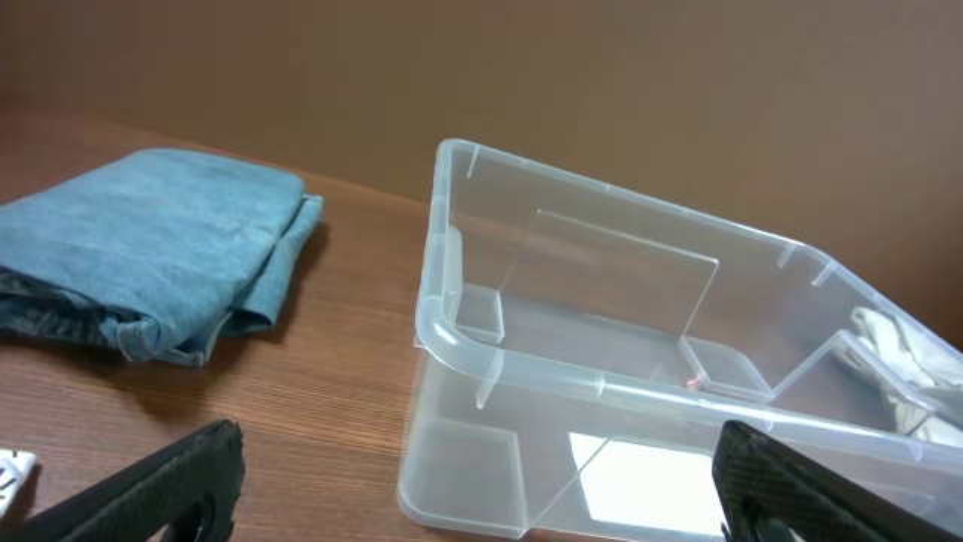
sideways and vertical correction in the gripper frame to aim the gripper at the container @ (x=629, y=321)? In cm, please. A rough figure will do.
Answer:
Right 15 centimetres, down 19 centimetres.
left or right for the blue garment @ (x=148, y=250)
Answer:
Left.
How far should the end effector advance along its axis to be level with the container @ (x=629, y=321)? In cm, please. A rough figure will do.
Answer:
~35 centimetres.
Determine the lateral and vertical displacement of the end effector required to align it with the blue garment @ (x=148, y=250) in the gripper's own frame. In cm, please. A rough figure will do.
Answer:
Left 21 centimetres, down 5 centimetres.
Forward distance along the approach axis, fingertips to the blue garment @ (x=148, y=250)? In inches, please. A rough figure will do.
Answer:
~8 inches.
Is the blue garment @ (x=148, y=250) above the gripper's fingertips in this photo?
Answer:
Yes.
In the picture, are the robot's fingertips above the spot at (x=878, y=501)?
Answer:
Yes.
